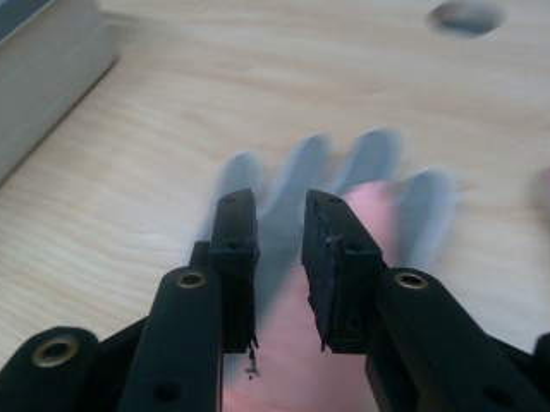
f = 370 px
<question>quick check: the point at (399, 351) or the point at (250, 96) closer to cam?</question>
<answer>The point at (399, 351)</answer>
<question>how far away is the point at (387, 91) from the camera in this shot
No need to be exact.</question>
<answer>About 266 mm</answer>
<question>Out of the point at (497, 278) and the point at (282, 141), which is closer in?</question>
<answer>The point at (497, 278)</answer>
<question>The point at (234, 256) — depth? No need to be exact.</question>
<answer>About 76 mm</answer>
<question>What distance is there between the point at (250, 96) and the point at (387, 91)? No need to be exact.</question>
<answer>About 96 mm</answer>
